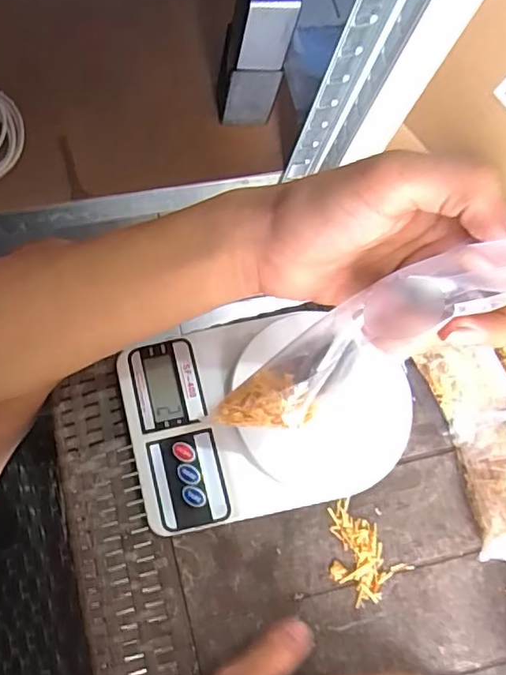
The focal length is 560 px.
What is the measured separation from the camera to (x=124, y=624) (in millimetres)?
344

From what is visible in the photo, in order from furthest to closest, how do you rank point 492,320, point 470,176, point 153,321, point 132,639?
point 132,639
point 153,321
point 492,320
point 470,176

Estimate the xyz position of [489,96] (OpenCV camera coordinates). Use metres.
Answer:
(0.242, -0.253, 0.660)

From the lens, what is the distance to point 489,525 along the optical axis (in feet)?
1.27

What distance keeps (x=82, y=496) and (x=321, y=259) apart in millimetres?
225

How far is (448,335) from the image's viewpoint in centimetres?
24.2

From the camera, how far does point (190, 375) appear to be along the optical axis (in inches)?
14.97

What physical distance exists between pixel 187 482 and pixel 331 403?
0.11 m

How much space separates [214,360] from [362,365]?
95 mm

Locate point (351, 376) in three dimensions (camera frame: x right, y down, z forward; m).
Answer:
(0.060, 0.026, 0.377)

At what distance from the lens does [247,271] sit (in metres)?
0.27

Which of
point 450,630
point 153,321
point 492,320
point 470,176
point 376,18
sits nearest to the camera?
point 470,176

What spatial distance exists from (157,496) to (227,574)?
0.07 metres

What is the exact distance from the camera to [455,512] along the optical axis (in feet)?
1.32

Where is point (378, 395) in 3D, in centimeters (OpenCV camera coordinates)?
(7.7, 3.8, 38.1)

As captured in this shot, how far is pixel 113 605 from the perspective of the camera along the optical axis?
1.133 feet

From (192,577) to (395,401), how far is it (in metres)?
0.17

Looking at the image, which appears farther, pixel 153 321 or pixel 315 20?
pixel 315 20

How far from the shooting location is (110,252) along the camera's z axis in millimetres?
278

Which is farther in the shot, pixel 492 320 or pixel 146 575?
pixel 146 575

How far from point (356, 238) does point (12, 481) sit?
0.39 m

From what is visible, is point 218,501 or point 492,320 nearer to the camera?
point 492,320

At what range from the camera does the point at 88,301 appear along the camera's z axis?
0.28 meters
